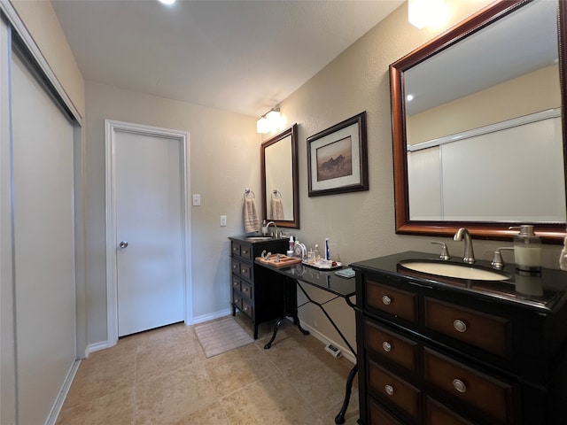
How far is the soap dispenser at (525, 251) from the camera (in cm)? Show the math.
Opposite edges: (527, 224), (527, 272)
True size ≈ 18.9 cm
Size in the image = 272 − 224 = 48 px
Focal length ≈ 230 px
Distance from the camera = focal length × true size / size in the image = 230 × 18.9 / 48 = 90.6 cm
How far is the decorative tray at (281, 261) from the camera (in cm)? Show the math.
Opposite edges: (256, 261), (301, 261)
True size ≈ 39.6 cm
Size in the image = 301 − 256 = 45 px
Distance from the camera = focal length × true size / size in the image = 230 × 39.6 / 45 = 202.4 cm
